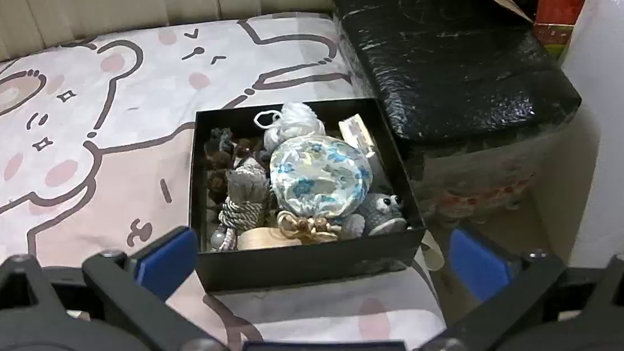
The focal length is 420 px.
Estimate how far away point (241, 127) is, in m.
0.451
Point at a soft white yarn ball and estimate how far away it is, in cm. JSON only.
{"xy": [295, 122], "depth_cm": 39.9}
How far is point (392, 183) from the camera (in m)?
0.405
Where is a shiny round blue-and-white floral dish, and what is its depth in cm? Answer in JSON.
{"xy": [321, 177], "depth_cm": 36.5}
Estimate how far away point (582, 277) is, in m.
0.076
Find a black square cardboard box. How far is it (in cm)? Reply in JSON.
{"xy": [313, 268], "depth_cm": 34.3}
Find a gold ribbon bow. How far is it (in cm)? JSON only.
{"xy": [306, 224], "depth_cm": 32.8}
